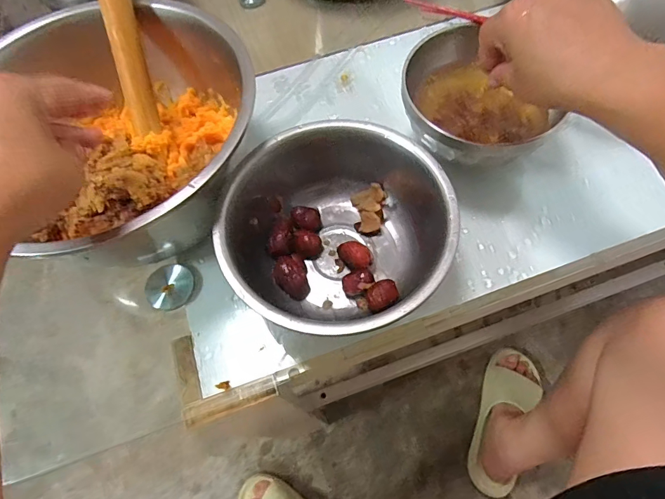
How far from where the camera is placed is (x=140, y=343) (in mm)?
934

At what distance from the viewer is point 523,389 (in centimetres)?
76.8

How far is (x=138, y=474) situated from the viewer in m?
0.80

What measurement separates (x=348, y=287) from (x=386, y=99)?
0.24 metres

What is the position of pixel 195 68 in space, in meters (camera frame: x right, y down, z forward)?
(-0.142, -0.187, 0.428)

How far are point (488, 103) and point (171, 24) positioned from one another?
12.35 inches

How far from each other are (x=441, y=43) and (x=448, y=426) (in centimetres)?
68.0

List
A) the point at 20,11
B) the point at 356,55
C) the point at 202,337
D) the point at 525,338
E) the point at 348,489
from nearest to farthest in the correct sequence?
the point at 202,337 < the point at 356,55 < the point at 348,489 < the point at 525,338 < the point at 20,11

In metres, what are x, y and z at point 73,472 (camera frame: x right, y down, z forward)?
(-0.494, 0.427, 0.792)

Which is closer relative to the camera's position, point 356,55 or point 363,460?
point 356,55

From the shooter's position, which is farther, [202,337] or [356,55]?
[356,55]

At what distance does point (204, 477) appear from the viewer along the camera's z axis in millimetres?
785

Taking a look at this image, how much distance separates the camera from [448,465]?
30.16 inches

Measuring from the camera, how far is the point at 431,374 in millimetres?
817

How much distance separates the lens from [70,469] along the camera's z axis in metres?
0.80

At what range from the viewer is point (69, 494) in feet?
2.54

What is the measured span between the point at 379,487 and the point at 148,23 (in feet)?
2.64

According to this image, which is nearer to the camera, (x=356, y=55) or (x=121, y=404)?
(x=356, y=55)

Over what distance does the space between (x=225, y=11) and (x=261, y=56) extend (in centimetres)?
9.7

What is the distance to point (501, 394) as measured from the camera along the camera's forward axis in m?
0.78

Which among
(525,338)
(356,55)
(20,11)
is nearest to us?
(356,55)

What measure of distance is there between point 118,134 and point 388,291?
32.5 cm

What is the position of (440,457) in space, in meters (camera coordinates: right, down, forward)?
(0.206, 0.393, 0.773)
